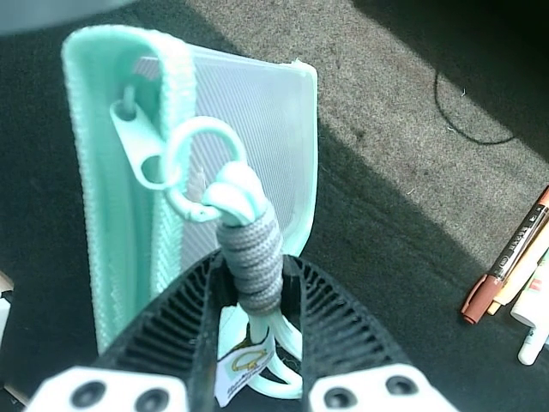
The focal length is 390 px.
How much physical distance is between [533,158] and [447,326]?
16.5cm

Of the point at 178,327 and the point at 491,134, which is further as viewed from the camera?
the point at 491,134

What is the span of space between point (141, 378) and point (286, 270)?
5.8cm

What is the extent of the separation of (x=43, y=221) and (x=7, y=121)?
84mm

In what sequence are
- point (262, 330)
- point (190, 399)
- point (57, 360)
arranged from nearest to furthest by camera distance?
point (190, 399)
point (262, 330)
point (57, 360)

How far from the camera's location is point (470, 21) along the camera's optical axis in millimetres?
352

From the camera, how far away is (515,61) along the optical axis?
0.350 meters

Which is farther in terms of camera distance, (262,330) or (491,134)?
(491,134)

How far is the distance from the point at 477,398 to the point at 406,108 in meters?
0.240

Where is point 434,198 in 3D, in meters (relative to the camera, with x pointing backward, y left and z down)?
(-0.322, -0.124, -0.006)

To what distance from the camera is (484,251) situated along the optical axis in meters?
0.320

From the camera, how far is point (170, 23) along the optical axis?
1.062ft

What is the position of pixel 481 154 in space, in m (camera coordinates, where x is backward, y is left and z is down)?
(-0.333, -0.168, -0.044)

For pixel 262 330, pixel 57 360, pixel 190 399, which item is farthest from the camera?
pixel 57 360

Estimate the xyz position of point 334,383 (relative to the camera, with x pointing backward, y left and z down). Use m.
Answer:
(-0.079, -0.010, 0.036)

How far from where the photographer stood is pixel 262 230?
0.117 meters

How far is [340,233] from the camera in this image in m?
0.310

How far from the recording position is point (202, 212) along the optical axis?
0.357 feet

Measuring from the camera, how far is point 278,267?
12.5cm

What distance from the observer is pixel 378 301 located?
305 millimetres

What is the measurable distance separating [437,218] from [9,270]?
330 mm

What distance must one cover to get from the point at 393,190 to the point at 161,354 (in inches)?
10.33

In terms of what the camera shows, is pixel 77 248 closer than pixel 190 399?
No
